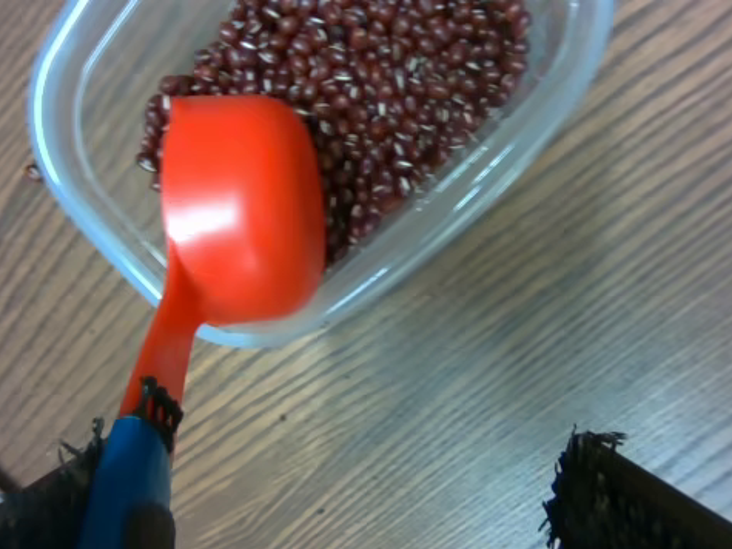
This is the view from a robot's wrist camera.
The red scoop vs the bowl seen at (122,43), closer to tool tip?
The red scoop.
